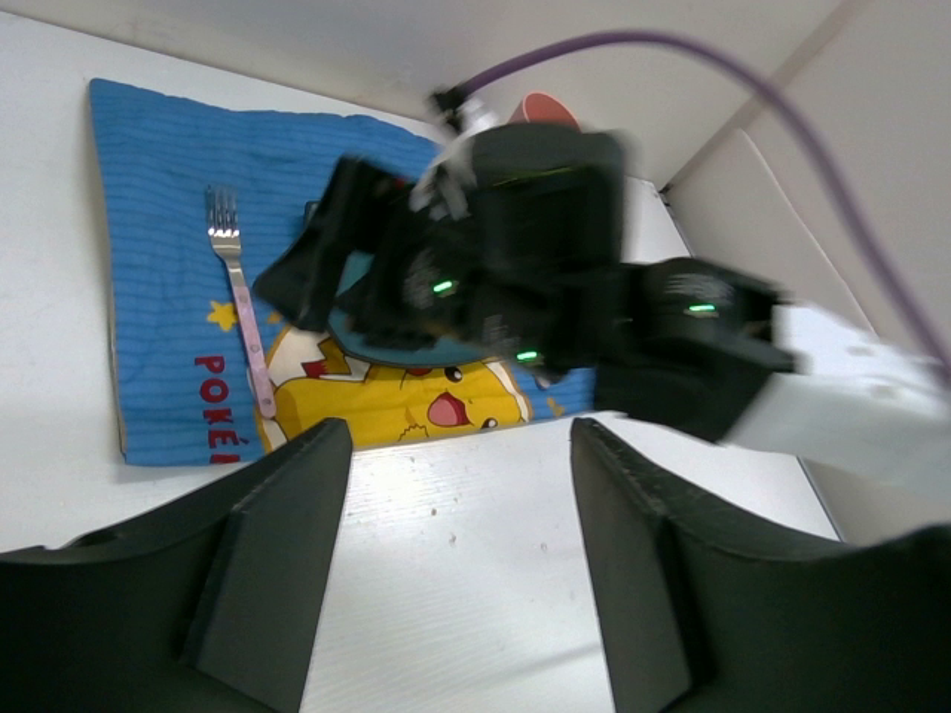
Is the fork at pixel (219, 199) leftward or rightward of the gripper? left
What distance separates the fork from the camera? 496 millimetres
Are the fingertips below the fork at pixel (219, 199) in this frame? yes
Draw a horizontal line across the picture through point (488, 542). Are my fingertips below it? no
